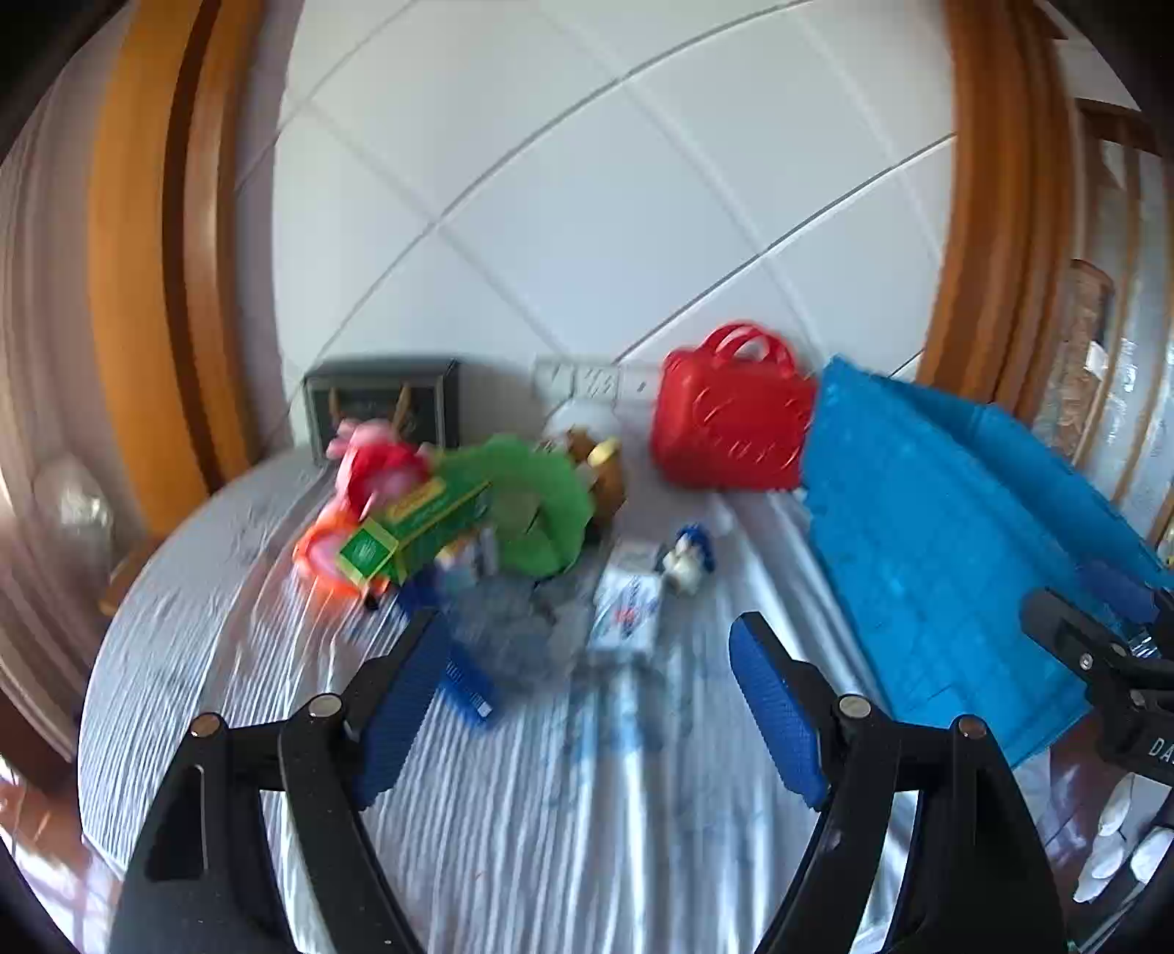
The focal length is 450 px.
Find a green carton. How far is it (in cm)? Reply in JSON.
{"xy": [393, 544], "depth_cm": 43.0}
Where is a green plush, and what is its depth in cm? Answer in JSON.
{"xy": [540, 544], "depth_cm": 58.1}
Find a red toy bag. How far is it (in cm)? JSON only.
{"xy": [731, 422], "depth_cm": 71.6}
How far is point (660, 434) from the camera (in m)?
0.79
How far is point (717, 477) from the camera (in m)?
0.77
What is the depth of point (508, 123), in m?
0.57
